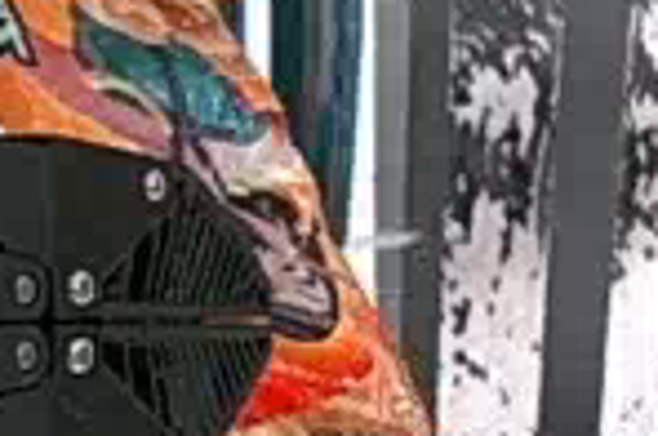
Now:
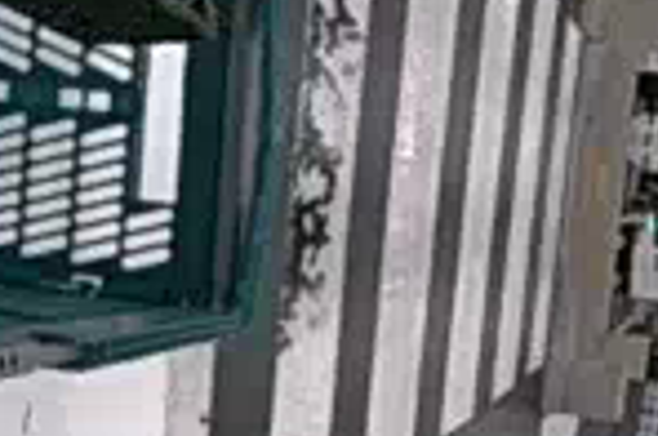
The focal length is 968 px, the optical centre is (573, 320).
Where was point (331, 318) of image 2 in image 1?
out of view
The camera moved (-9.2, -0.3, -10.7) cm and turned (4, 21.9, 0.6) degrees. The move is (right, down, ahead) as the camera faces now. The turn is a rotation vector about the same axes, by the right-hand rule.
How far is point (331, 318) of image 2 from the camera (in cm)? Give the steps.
Match in image 1: out of view, so can't triangulate
Depth by eye ≈ 287.5 cm
